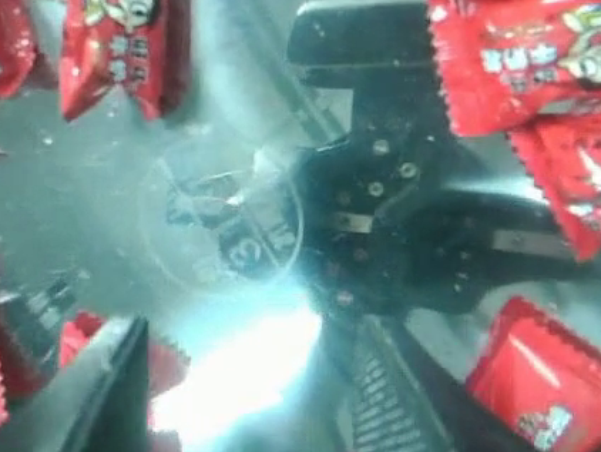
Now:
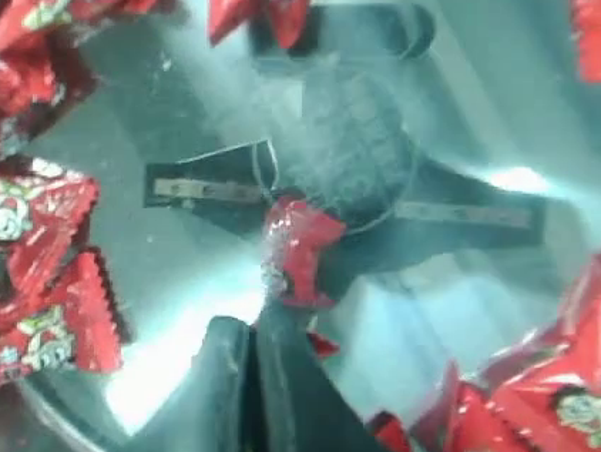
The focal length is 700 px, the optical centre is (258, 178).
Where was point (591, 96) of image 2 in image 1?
[466, 153]
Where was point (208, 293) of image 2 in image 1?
hidden
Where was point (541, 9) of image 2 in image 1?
[406, 68]
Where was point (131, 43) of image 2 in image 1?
[13, 119]
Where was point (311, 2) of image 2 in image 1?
[180, 71]
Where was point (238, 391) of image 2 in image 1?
on the gripper
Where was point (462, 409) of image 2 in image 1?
out of view
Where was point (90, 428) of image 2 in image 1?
out of view
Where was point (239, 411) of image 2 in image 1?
on the gripper
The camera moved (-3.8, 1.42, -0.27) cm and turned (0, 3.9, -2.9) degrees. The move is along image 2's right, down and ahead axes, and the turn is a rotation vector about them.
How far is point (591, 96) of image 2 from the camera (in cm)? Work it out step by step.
In image 1: (466, 153)
Lens distortion: small
Corrected for the turn = (466, 153) rotated by (0, -3.9, 2.9) degrees = (416, 163)
Shift in x = 416 - 591 = -175 px
Pixels from centre = 416 - 258 = 158 px
Depth = (focal length * move right - pixels from centre * move ahead) / shift = (700 * (-3.8) - 158 * (-0.27)) / (-175) = (-2660 - (-42.66)) / (-175) = -2617.34 / (-175) = 15.0 cm
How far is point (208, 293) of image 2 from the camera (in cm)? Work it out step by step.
In image 1: hidden, so can't triangulate
Estimated depth ~ 17.5 cm
